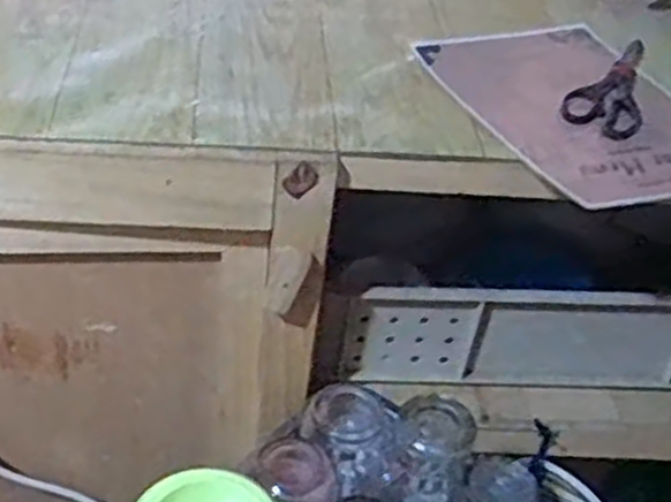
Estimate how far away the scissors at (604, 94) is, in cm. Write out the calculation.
Edges: (629, 45), (629, 139)
Physical span across the line of sight ≈ 8.9 cm
Span in the image = 139 − 45 = 94 px
Focal length ≈ 910 px
Distance from the camera = focal length × physical span / span in the image = 910 × 8.9 / 94 = 86.2 cm
